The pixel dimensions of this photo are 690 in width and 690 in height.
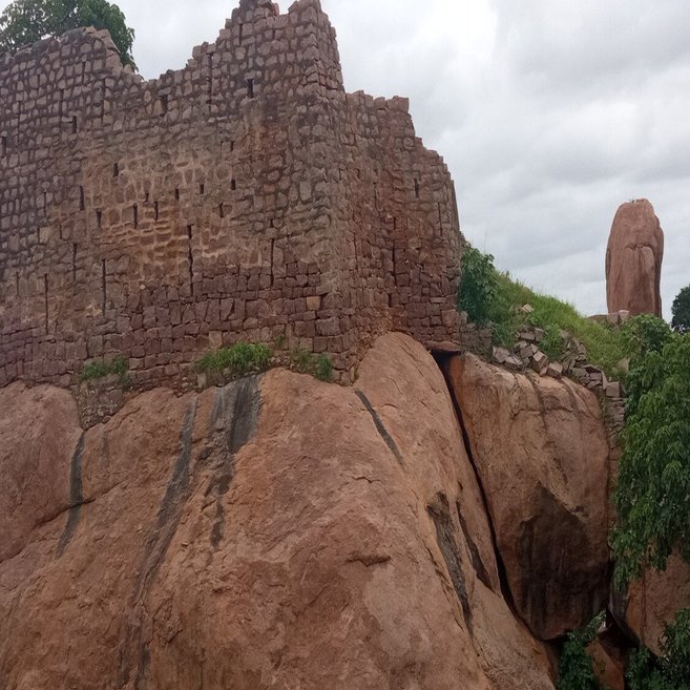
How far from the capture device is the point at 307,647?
970cm

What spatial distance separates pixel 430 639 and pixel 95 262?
21.6 feet

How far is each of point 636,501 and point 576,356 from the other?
365 cm

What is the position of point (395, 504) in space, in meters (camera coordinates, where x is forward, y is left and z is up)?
(10.60, -0.54, -1.70)

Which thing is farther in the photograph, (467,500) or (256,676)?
(467,500)

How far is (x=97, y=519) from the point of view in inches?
466

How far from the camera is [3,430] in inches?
520

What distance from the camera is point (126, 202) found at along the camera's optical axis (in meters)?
13.2

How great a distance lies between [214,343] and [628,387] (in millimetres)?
5723

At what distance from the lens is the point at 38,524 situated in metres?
12.5

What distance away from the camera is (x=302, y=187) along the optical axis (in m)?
12.0

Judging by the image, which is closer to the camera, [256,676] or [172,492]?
[256,676]

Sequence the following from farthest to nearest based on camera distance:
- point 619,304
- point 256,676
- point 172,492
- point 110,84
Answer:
point 619,304 → point 110,84 → point 172,492 → point 256,676

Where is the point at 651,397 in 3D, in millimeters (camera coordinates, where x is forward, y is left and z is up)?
(11377, -3573, -610)

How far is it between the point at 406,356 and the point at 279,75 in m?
3.75

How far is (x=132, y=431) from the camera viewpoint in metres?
12.1

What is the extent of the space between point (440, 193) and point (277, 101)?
2624 millimetres

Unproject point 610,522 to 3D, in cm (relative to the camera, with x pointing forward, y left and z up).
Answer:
(1325, -360, -241)

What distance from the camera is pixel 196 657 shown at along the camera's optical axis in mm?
9979

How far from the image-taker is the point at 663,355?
39.5ft

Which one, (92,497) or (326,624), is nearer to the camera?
(326,624)

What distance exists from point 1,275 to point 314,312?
15.6 feet

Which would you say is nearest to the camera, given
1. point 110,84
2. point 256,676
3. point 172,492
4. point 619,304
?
point 256,676
